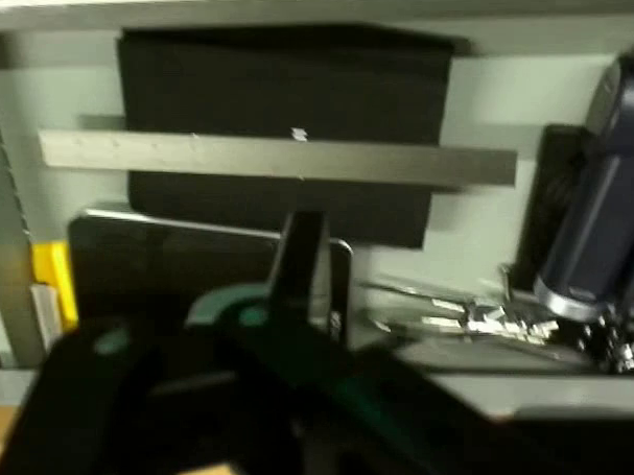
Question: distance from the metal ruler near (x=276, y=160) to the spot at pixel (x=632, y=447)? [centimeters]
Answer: About 42.5 centimeters, straight-line.

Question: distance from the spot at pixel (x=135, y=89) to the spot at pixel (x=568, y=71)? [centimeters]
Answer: About 28.1 centimeters, straight-line.

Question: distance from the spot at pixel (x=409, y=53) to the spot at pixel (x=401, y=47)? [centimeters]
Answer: About 0.7 centimeters, straight-line.

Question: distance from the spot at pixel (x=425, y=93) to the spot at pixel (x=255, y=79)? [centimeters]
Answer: About 10.7 centimeters, straight-line.

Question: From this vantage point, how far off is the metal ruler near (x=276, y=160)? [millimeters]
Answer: Depth: 501 millimeters.

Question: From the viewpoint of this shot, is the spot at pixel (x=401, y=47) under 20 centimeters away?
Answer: no

